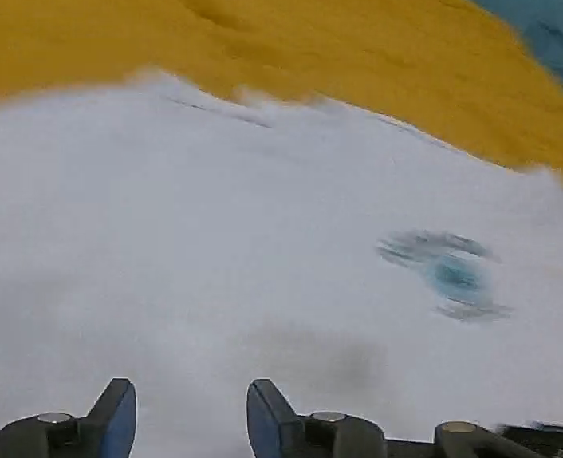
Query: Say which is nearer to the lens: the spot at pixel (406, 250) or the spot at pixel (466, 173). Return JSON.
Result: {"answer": "spot at pixel (406, 250)"}
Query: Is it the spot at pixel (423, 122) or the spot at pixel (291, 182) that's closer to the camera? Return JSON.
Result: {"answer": "spot at pixel (291, 182)"}
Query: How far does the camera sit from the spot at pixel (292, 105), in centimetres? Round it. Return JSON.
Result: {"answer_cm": 53}
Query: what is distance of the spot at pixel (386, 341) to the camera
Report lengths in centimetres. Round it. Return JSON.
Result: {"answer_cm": 34}
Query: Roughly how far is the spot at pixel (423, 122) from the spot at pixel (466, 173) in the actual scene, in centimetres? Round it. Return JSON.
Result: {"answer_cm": 8}
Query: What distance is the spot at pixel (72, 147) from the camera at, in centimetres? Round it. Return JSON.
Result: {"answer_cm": 38}
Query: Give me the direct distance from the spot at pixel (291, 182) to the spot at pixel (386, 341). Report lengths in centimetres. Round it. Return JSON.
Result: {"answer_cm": 15}
